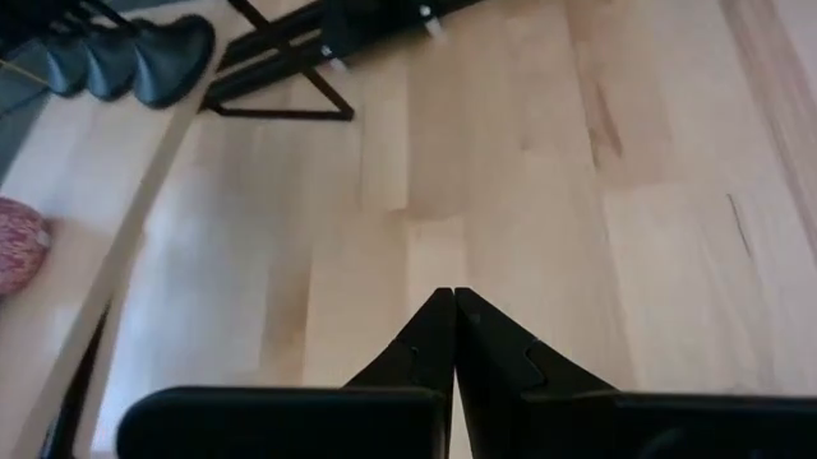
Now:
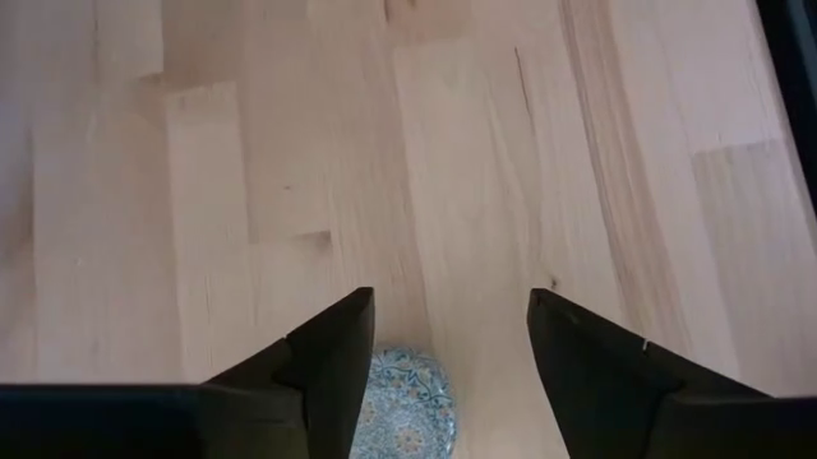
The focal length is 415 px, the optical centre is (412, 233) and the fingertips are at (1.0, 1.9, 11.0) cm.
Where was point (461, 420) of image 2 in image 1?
out of view
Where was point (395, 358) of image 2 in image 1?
out of view
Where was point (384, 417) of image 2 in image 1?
out of view
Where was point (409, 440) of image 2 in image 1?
out of view
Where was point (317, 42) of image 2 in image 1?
[533, 184]
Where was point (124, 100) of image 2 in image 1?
[376, 228]
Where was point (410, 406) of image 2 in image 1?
out of view
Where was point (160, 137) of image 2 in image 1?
[402, 256]
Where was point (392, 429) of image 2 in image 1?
out of view
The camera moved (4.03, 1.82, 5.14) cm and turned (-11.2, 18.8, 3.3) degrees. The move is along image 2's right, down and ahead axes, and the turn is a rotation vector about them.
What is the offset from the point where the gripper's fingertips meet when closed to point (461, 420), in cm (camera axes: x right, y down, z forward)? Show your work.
Match in image 1: out of view, so can't triangulate
Depth by eye ≈ 20.6 cm
Right of the camera = (x − centre x) × depth / focal length = (461 − 412) × 20.6 / 415 = 2.4 cm
Down from the camera = (y − centre y) × depth / focal length = (420 − 233) × 20.6 / 415 = 9.3 cm
Offset = (right, down, depth) − fingertips = (2.4, 9.3, 20.6) − (1.0, 1.9, 11.0) = (1.4, 7.4, 9.6) cm
Is that point where the fingertips would close? no
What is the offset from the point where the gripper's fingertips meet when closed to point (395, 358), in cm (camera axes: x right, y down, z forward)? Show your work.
Match in image 1: out of view, so can't triangulate
Depth by eye ≈ 18.0 cm
Right of the camera = (x − centre x) × depth / focal length = (395 − 412) × 18.0 / 415 = -0.7 cm
Down from the camera = (y − centre y) × depth / focal length = (358 − 233) × 18.0 / 415 = 5.4 cm
Offset = (right, down, depth) − fingertips = (-0.7, 5.4, 18.0) − (1.0, 1.9, 11.0) = (-1.7, 3.5, 7.0) cm
Is that point where the fingertips would close? no
